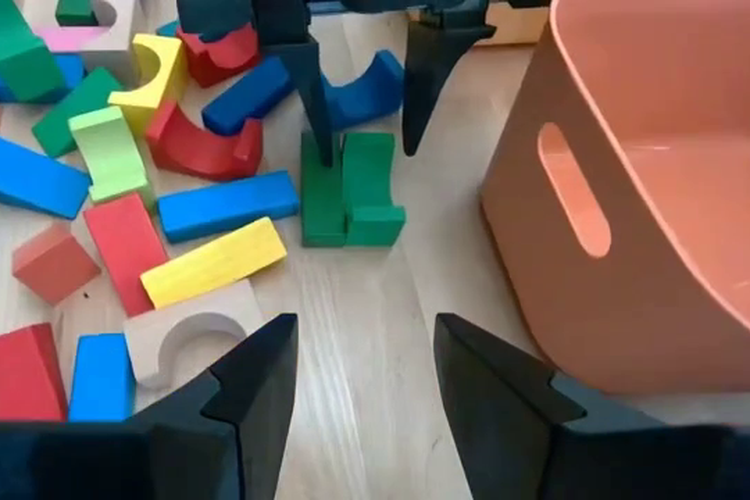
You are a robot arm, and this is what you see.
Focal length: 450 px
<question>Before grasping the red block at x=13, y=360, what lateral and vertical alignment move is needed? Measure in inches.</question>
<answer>Left by 6 inches, then down by 2 inches.</answer>
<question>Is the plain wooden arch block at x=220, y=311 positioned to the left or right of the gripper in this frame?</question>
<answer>Left.</answer>
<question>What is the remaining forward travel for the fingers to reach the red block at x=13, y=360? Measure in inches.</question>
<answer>3 inches.</answer>
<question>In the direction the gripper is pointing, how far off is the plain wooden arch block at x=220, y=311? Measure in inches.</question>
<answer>3 inches.</answer>
